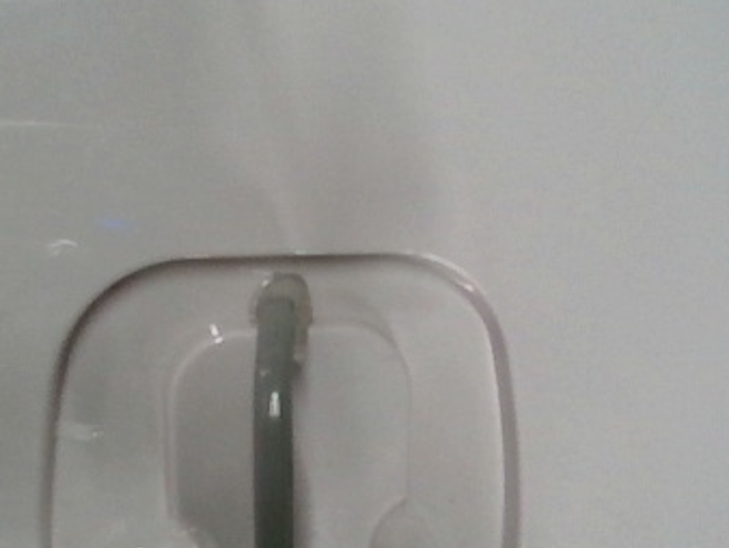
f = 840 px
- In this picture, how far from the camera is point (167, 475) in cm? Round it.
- I'd say 16 cm.
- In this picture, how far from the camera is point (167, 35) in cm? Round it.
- I'd say 15 cm.
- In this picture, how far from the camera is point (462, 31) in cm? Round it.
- I'd say 16 cm.
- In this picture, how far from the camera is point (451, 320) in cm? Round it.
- I'd say 17 cm.
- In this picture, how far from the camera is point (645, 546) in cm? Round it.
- I'd say 18 cm.
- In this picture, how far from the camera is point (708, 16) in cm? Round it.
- I'd say 17 cm.
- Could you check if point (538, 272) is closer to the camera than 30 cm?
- Yep.
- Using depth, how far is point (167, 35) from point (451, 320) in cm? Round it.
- roughly 8 cm
